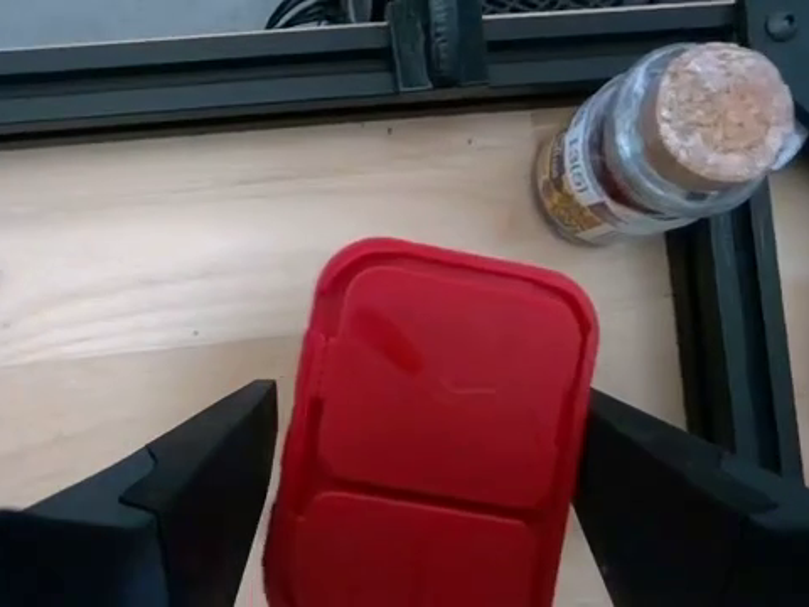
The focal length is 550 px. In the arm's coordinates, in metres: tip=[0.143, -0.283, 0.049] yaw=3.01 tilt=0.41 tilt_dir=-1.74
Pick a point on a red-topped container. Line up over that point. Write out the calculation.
Red-topped container: pixel (433, 439)
Spot straight below the gripper: (414, 397)
Offset right in the picture ≈ 0.000 m
Offset up in the picture ≈ -0.003 m
Picture right, in the arm's axes = (cos(yaw), sin(yaw)) = (cos(3.01), sin(3.01)) = (-0.991, 0.131)
Picture up, in the arm's axes = (-sin(yaw), cos(yaw)) = (-0.131, -0.991)
Move = offset right * picture right + offset up * picture up = 0.000 * (-0.991, 0.131) + (-0.003) * (-0.131, -0.991) = (0.000, 0.003) m
Target = tip + move = (0.143, -0.283) + (0.000, 0.003) = (0.143, -0.280) m
Distance to move = sqrt(0.000^2 + 0.003^2) = 0.003 m
Lined up to begin with (within 0.02 m)? 0.003 < 0.02, so yes
